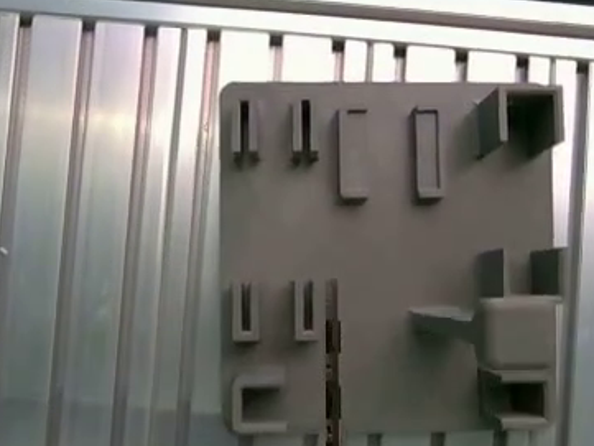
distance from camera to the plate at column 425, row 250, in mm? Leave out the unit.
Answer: 404
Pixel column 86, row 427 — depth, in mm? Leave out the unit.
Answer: 389
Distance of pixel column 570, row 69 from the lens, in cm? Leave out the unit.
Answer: 43
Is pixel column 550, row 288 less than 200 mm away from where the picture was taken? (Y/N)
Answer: N.
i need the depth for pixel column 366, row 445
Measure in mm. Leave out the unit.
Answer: 395
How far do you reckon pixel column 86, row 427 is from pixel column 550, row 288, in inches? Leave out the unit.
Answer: 11
